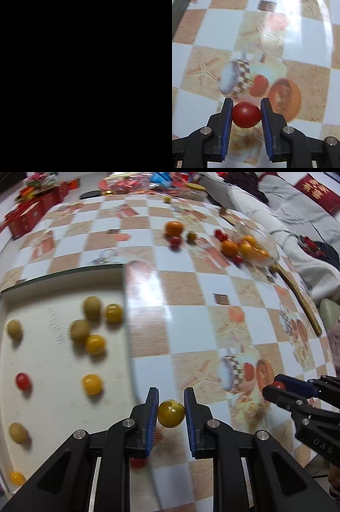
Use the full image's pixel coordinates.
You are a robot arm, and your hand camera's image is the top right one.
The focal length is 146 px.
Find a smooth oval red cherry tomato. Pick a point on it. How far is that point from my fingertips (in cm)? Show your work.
Where the fingertips would meet: at (247, 106), depth ≈ 12.9 cm
Smooth oval red cherry tomato: at (246, 115), depth ≈ 11.5 cm
Forward = object depth - fingertip depth = 11.5 - 12.9 = -1.4 cm
Right of the fingertips ≈ -0.1 cm
Down from the fingertips ≈ 0.4 cm
Total distance = √(forward² + right² + down²) = √((-1.4)² + (-0.1)² + 0.4²) = 1.5 cm
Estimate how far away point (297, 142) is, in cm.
6.3
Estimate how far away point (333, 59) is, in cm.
15.8
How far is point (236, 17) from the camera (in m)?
0.202
